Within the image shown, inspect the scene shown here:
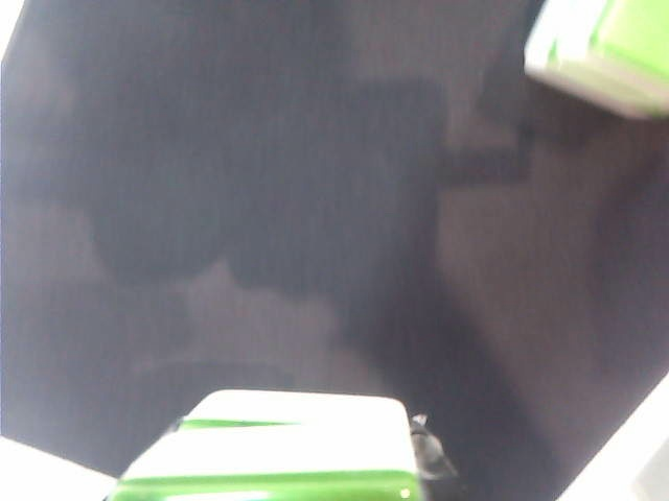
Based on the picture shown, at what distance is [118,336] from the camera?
18.3 centimetres

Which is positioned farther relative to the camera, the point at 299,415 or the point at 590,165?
the point at 590,165

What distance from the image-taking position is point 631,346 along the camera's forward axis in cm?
20.4

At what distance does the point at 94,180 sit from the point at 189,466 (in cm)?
12.2

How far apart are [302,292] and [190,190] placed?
2.19 inches

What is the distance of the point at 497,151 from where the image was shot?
0.564ft

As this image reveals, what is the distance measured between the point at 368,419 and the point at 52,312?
0.144 m

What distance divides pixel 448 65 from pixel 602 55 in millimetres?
50

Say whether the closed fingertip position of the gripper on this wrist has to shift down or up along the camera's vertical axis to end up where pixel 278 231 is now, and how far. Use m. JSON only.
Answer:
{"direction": "up", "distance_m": 0.046}

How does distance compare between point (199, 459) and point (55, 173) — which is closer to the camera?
point (199, 459)

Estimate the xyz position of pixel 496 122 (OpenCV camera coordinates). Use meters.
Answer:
(0.054, -0.046, 0.168)

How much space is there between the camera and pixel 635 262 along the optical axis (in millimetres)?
191

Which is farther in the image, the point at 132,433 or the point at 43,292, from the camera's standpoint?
the point at 132,433

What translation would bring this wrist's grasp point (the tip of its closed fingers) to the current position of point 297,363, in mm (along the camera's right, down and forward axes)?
(-9, 8, 98)

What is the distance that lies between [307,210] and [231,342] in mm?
62

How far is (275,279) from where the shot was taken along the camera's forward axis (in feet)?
0.592

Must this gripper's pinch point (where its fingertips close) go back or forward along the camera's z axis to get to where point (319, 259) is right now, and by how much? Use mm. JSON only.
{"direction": "forward", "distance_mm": 85}

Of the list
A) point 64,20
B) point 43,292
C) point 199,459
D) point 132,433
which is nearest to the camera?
point 199,459

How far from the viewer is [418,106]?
6.47 inches

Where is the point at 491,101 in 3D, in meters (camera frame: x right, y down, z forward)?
(0.052, -0.052, 0.166)

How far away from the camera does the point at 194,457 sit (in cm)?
7.8

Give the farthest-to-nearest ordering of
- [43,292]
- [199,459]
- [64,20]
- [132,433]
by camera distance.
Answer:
[132,433] > [43,292] > [64,20] > [199,459]

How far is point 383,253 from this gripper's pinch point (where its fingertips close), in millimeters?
97

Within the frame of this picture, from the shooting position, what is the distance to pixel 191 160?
16.4cm

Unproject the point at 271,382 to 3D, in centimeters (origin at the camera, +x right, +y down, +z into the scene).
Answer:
(-3.0, 5.4, 19.5)

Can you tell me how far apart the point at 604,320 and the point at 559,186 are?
0.209ft

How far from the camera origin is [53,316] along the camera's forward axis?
7.01 inches
